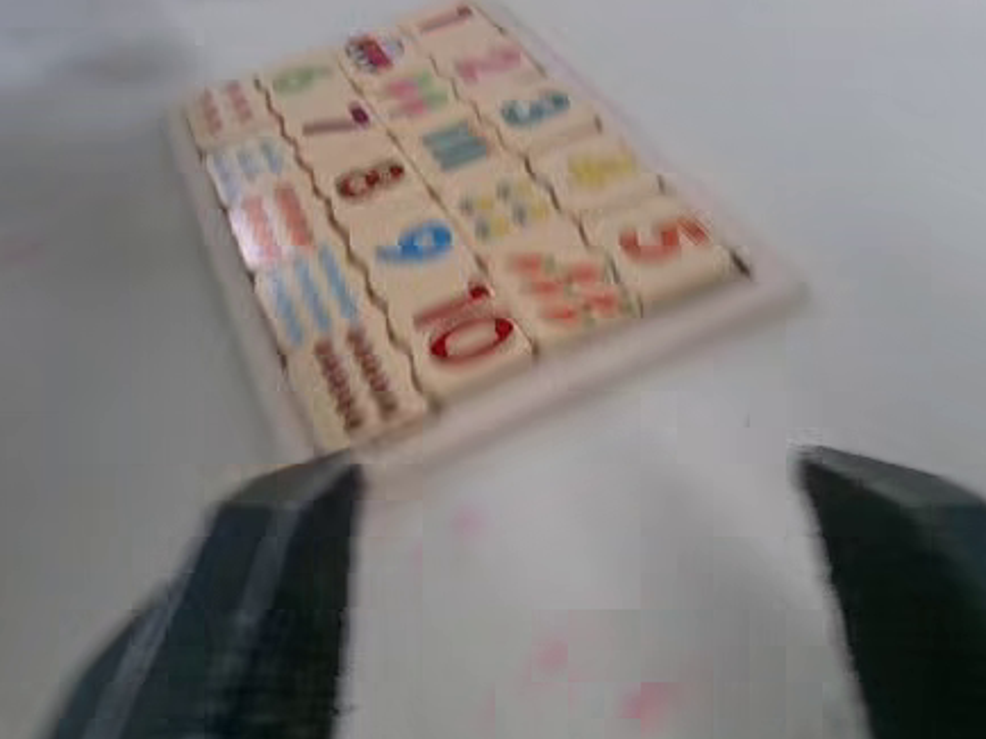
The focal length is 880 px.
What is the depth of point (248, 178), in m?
0.274
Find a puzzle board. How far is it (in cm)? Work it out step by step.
Pixel: (453, 246)
Edge pixels: (230, 309), (647, 146)
Apparent size = sqrt((647 - 230)^2 + (309 - 146)^2) = 448 px
Real size ≈ 12.6 cm
Depth = focal length * real size / apparent size = 880 * 12.6 / 448 = 24.8 cm
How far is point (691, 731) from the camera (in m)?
0.148
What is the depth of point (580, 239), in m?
0.229
